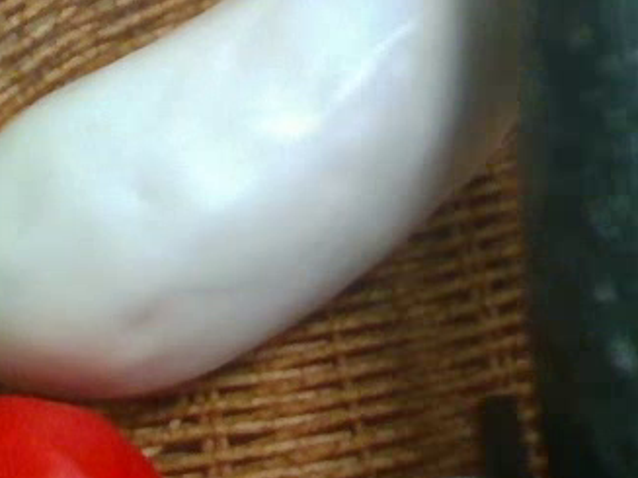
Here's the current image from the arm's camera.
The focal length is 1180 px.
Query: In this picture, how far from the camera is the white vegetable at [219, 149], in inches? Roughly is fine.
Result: It's roughly 8 inches from the lens.
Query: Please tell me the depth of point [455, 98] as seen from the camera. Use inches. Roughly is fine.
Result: Point [455, 98] sits about 8 inches away.
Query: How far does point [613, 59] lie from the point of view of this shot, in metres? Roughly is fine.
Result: Maybe 0.15 metres.
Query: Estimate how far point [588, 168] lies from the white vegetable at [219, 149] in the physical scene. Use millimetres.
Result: I'd say 74 millimetres.
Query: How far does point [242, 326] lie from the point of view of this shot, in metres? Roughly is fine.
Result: About 0.21 metres.
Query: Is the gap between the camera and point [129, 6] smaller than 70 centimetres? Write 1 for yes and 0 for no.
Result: 1
